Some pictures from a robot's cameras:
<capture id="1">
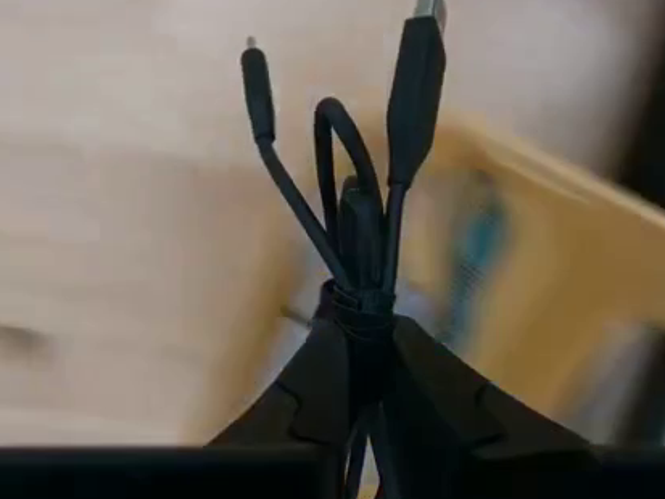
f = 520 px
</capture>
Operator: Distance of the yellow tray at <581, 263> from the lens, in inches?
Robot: 8.6
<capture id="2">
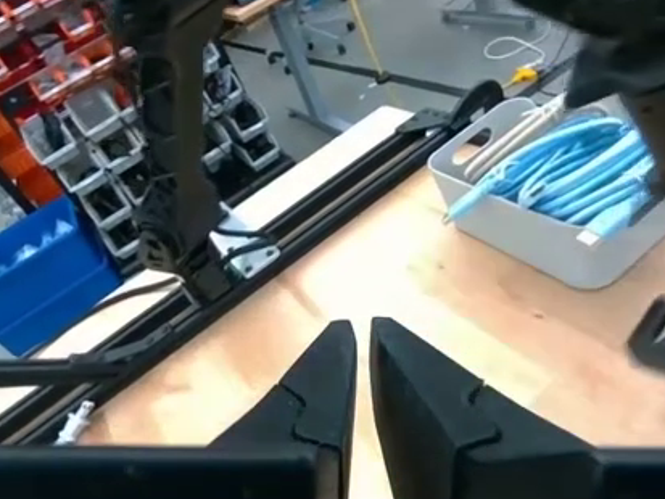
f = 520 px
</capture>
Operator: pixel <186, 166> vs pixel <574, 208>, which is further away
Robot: pixel <186, 166>
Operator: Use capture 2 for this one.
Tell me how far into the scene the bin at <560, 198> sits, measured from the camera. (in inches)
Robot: 15.3
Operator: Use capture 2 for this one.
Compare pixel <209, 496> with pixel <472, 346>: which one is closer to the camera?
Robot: pixel <209, 496>
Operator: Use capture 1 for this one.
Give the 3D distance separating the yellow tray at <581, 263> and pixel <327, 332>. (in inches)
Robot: 6.4
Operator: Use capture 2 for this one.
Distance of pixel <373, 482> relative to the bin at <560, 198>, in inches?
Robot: 9.9
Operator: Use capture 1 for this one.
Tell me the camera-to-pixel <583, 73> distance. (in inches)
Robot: 8.8
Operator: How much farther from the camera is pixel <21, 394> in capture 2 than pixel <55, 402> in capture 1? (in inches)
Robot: 12.4
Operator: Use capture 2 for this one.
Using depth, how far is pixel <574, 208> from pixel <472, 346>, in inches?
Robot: 5.6
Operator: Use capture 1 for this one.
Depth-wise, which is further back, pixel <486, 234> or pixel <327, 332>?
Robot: pixel <486, 234>
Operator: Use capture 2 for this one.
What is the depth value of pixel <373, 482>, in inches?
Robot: 15.4
